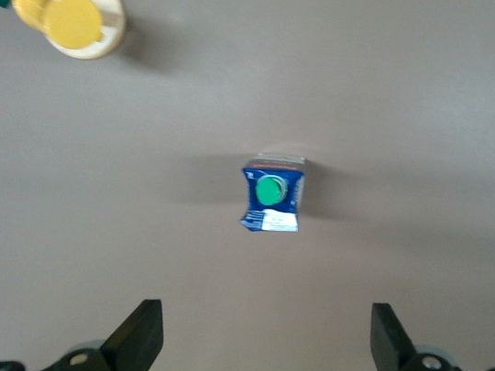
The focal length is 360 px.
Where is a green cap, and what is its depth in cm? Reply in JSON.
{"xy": [271, 186], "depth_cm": 39.6}
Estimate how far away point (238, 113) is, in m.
0.58
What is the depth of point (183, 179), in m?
0.60
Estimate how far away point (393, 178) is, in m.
0.59
